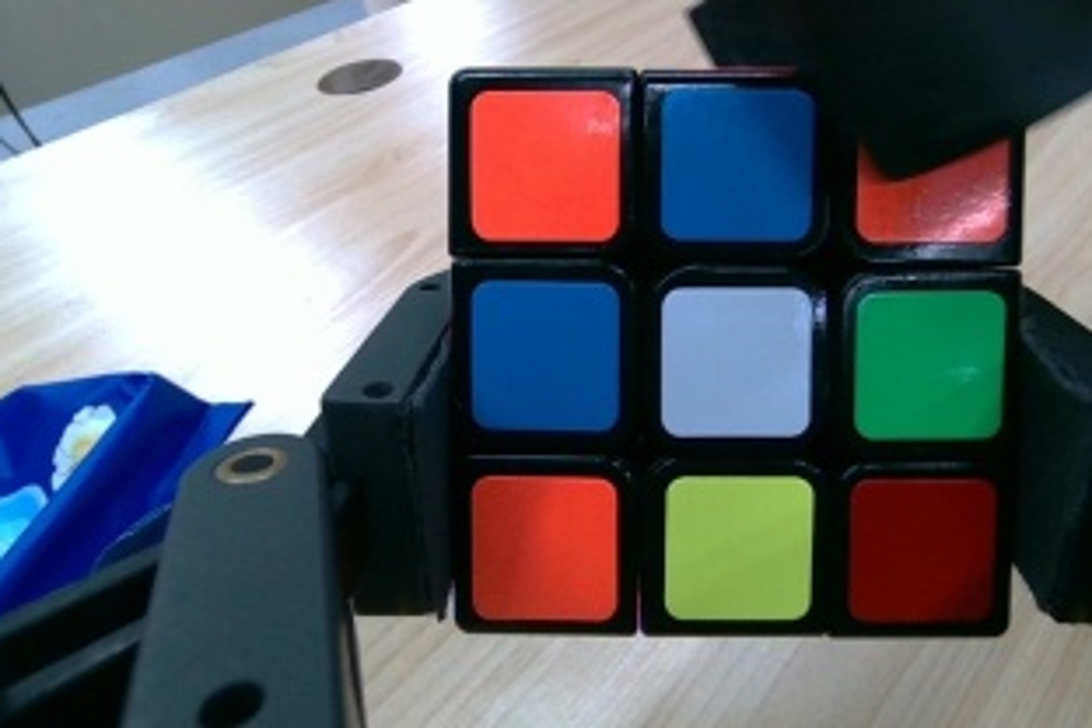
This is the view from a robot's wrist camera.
Drawing a vertical divider line midway between the colour puzzle cube @ (733, 299) and the blue wet-wipe pack, which side of it is the colour puzzle cube @ (733, 299) on, left or right? right
Which way does the blue wet-wipe pack slide in the picture if it's pulled toward the colour puzzle cube @ (733, 299), left or right? right
Lowering the maximum range of a depth filter until one of the colour puzzle cube @ (733, 299) or the blue wet-wipe pack is dropped, which goes first? the blue wet-wipe pack
If something moved straight from the lens to each object at the same pace, which trip, to the colour puzzle cube @ (733, 299) or the blue wet-wipe pack, would be quicker? the colour puzzle cube
